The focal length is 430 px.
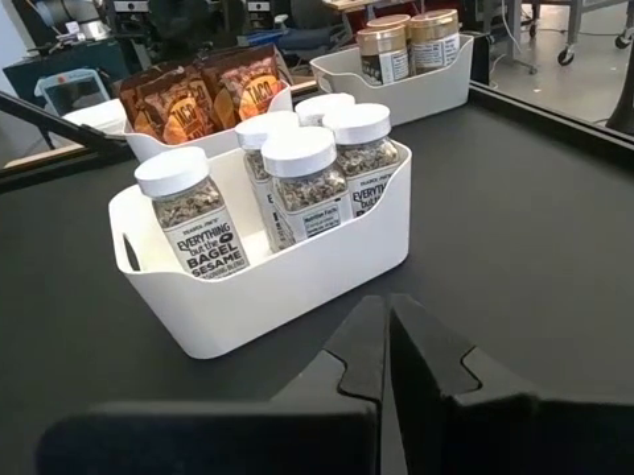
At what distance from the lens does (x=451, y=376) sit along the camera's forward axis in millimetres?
63

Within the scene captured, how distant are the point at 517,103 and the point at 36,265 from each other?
1.803ft

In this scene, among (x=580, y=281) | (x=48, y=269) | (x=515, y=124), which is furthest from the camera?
(x=515, y=124)

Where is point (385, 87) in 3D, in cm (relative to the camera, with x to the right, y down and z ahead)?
(8.3, -18.0, 50.9)

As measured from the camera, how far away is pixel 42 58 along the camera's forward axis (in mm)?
2280

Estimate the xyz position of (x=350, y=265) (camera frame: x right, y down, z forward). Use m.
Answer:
(0.023, 0.019, 0.278)

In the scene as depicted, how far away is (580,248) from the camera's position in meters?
0.286

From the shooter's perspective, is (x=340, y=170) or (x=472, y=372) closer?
(x=472, y=372)

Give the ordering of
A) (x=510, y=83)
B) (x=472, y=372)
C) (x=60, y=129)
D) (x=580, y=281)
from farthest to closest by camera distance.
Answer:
(x=510, y=83), (x=60, y=129), (x=580, y=281), (x=472, y=372)

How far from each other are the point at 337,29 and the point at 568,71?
180.3 centimetres

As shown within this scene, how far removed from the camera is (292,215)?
0.248 metres

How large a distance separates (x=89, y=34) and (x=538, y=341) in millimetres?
2720

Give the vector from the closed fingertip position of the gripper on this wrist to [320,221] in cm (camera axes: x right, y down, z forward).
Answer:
(-1.5, -2.9, 14.5)

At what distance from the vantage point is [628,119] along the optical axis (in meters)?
2.078

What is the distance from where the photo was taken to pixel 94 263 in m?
0.421

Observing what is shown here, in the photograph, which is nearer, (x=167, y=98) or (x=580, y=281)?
(x=580, y=281)

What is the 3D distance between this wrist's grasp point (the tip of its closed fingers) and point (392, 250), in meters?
0.187

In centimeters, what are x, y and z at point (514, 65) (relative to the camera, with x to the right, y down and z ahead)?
(160.9, -140.1, 336.0)

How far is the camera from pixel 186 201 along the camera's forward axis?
0.256 metres

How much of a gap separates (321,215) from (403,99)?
33.3cm

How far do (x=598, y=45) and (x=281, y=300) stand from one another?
4.171 m

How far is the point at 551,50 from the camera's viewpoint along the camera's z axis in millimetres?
3445

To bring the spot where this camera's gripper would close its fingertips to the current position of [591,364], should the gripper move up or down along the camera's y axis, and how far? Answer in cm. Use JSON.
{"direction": "down", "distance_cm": 4.8}

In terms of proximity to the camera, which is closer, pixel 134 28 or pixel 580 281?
pixel 580 281

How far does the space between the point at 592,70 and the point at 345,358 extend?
12.056 feet

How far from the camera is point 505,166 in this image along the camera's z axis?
0.403m

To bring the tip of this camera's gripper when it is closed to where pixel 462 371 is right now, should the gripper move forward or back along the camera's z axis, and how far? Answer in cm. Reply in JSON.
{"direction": "back", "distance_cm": 4.4}
